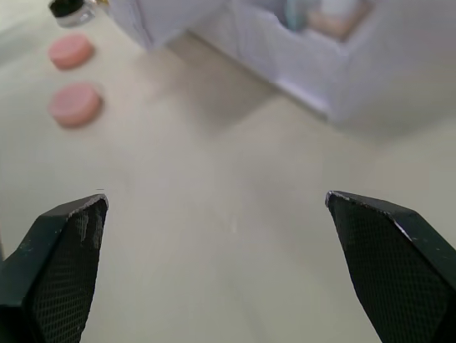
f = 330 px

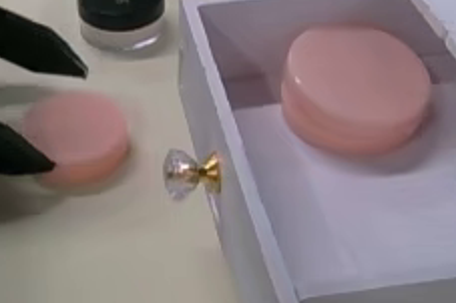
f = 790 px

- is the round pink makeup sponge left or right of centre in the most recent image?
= left
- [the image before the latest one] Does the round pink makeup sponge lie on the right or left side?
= left
